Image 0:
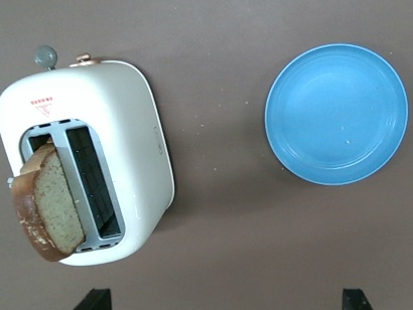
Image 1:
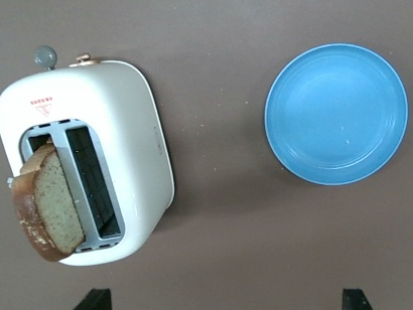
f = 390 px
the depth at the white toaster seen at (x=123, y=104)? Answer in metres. 0.434
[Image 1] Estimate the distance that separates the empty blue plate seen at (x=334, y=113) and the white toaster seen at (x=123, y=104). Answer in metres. 0.286
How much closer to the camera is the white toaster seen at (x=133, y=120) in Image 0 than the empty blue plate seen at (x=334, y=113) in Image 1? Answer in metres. 0.104
